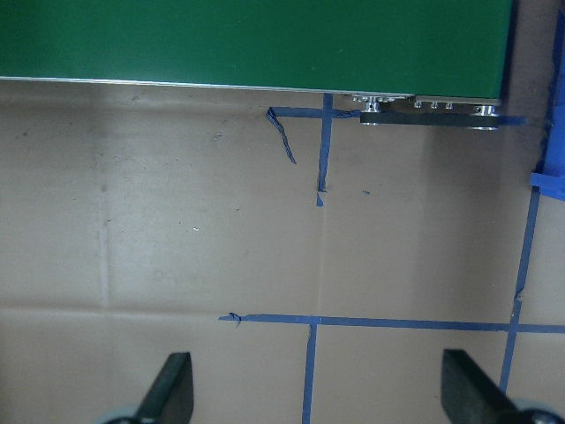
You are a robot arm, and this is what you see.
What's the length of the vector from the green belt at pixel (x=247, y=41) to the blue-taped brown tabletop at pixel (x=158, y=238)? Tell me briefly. ~240 mm
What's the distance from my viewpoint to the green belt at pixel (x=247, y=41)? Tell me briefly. It's 364 mm away.
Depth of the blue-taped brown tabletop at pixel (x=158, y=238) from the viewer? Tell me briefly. Roughly 473 mm from the viewpoint.
